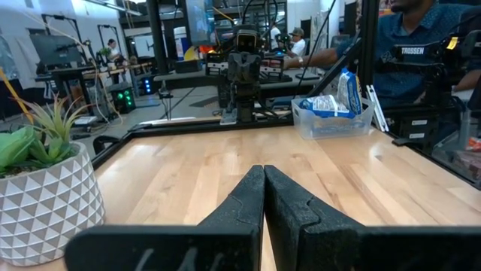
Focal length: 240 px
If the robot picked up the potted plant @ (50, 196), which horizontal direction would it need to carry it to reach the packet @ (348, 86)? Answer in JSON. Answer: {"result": "right"}
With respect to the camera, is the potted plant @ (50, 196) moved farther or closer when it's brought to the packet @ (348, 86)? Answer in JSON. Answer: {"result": "farther"}
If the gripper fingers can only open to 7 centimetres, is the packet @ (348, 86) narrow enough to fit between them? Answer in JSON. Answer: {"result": true}
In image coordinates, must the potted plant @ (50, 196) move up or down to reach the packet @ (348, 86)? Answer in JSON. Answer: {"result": "up"}
